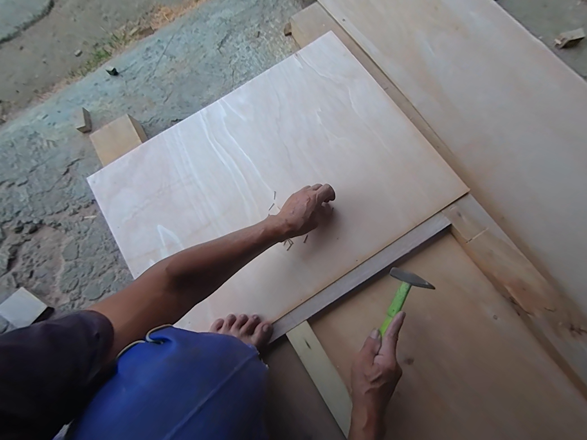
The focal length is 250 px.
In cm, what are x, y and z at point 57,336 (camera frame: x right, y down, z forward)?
(-18.7, 9.3, 20.1)

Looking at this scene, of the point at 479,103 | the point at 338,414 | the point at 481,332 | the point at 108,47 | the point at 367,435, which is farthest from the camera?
the point at 108,47

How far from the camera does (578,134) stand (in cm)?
65.6

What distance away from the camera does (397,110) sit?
609mm

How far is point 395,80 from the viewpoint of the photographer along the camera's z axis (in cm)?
67.6

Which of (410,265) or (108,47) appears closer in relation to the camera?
(410,265)

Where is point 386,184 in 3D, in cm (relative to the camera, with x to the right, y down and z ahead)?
(21.1, -8.2, 57.8)

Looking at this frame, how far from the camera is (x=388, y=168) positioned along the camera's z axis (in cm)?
58.4

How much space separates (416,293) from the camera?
56.4 cm

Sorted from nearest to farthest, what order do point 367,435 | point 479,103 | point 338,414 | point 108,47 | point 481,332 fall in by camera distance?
1. point 367,435
2. point 338,414
3. point 481,332
4. point 479,103
5. point 108,47

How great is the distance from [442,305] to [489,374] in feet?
0.498

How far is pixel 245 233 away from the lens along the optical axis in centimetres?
44.2

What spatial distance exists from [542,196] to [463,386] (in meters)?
0.506

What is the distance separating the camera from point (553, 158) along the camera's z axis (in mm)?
652

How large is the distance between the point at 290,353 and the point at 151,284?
12.98 inches

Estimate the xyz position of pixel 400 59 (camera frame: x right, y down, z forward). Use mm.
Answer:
(294, -440, 695)

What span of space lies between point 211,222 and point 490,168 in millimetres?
721

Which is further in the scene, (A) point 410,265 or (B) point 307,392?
(A) point 410,265

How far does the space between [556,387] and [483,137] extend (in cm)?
57.0

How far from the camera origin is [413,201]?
56.0 centimetres

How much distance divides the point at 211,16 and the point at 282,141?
1.931 ft

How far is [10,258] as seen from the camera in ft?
2.320

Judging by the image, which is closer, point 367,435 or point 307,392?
point 367,435
